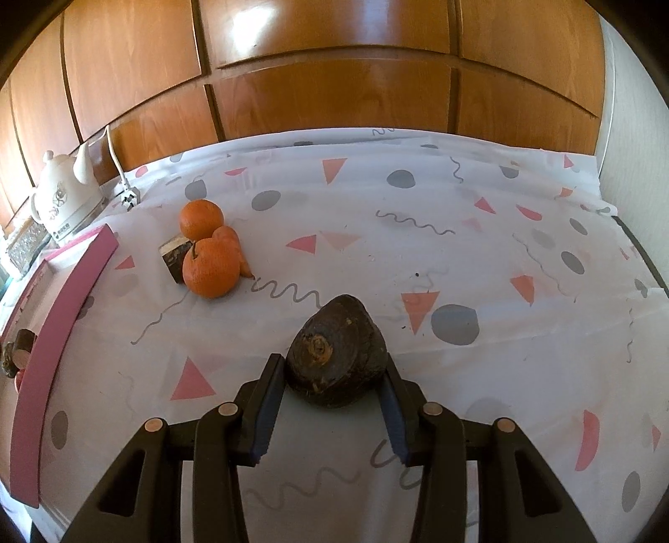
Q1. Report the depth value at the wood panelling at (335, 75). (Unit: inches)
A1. 11.0 in.

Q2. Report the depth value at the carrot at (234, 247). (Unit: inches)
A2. 6.5 in.

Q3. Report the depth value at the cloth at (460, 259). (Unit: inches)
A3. 6.5 in.

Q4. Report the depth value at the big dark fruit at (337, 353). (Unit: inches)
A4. 3.8 in.

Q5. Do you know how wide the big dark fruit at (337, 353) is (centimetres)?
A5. 4.5 cm.

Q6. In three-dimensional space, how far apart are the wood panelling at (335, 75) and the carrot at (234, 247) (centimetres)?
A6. 31.6 cm.

